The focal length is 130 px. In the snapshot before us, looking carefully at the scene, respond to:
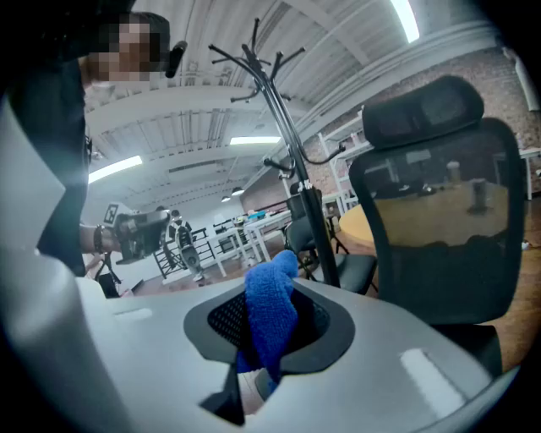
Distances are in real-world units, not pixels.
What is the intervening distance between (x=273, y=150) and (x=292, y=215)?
9.831 ft

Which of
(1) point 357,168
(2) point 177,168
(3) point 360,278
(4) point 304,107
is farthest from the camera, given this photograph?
(2) point 177,168

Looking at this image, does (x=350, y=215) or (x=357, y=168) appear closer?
(x=357, y=168)

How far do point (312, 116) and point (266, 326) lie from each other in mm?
3396

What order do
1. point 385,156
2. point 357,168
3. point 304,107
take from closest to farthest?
point 385,156
point 357,168
point 304,107

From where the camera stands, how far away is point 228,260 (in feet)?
9.919

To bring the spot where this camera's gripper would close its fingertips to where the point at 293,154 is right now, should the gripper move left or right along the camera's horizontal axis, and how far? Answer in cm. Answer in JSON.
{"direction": "right", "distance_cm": 6.8}

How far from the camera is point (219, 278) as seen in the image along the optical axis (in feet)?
6.925

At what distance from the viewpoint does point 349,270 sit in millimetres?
704

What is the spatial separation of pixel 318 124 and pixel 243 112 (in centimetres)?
178.3

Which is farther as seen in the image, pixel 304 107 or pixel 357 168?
pixel 304 107

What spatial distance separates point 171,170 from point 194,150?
1.080m

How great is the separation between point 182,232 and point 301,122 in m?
3.551

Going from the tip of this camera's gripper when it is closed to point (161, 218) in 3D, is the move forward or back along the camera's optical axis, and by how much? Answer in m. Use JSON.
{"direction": "forward", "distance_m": 0.132}

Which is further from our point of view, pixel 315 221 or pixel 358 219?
pixel 358 219

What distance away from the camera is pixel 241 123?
2499 mm

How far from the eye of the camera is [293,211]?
1.782m

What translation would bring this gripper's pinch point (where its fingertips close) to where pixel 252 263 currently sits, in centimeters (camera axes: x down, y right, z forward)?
(92.9, -41.5, 230.3)

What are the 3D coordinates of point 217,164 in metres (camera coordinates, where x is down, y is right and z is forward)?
(-1.685, -1.893, 3.933)

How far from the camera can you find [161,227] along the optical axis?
0.244 meters

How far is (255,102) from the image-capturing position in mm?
1747

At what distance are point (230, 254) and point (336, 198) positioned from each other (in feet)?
9.595

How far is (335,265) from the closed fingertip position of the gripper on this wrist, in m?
0.370

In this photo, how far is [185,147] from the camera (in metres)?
2.576

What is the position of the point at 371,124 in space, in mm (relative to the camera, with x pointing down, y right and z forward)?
(-248, 271, 254)

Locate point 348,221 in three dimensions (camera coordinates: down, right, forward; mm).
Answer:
(39, 422, 651)

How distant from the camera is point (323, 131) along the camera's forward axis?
2656 mm
